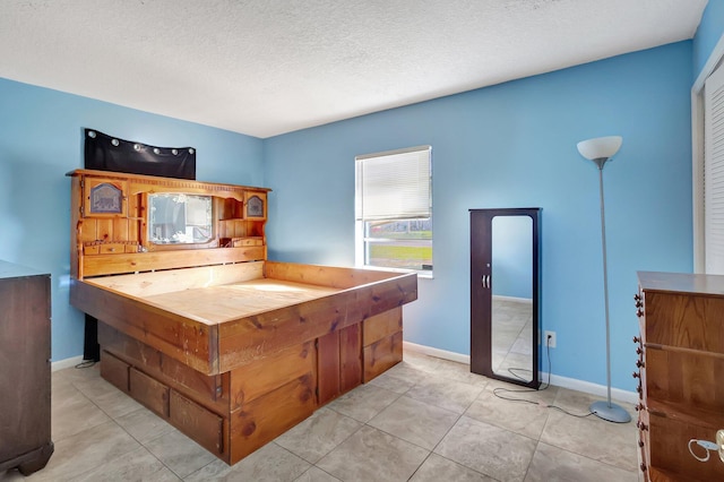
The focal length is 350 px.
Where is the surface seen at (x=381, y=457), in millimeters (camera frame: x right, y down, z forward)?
(111, 1212, 1939)

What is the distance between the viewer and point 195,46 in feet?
8.02

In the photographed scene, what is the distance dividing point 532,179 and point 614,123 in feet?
2.17

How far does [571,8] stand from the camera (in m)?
2.02

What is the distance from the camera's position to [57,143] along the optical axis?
3.23 metres

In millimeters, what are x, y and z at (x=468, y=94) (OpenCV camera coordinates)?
(994, -1362, 3223)

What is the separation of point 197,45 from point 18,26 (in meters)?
1.04

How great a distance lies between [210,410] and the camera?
2.01 m

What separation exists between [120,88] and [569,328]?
14.5 ft

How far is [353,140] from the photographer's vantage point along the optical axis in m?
4.07

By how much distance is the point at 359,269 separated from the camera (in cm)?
348

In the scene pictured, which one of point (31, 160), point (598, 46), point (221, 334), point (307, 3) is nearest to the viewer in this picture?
point (221, 334)

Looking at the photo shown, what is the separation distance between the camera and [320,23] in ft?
7.13

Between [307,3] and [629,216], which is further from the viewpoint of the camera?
[629,216]

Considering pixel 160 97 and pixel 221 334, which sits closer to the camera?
pixel 221 334

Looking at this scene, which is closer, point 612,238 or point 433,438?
point 433,438

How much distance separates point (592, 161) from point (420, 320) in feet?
6.72

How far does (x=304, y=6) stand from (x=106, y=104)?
272cm

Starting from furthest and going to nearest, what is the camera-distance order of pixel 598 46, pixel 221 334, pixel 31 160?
pixel 31 160, pixel 598 46, pixel 221 334

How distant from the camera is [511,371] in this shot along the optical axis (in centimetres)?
290

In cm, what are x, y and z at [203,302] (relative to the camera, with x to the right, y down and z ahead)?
(-139, 54, 303)

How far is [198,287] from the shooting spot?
3.84 m

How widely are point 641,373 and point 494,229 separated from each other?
5.16 ft
